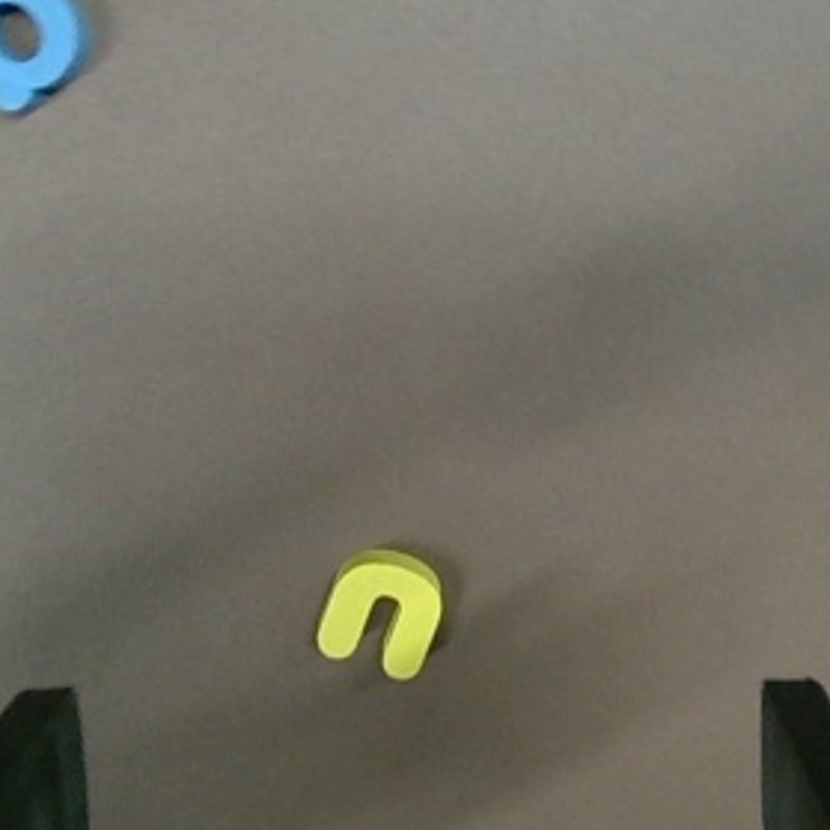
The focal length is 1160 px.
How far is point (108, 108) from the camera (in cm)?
22.6
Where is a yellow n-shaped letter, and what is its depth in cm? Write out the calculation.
Location: (379, 575)
Endpoints: (330, 594), (437, 629)
Apparent size = √((437 − 330)² + (629 − 594)²) = 113 px
Real size ≈ 2.4 cm
Distance from the camera = focal length × real size ÷ apparent size = 1160 × 2.4 ÷ 113 = 24.6 cm
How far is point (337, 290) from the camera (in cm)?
23.5
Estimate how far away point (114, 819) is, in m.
0.252
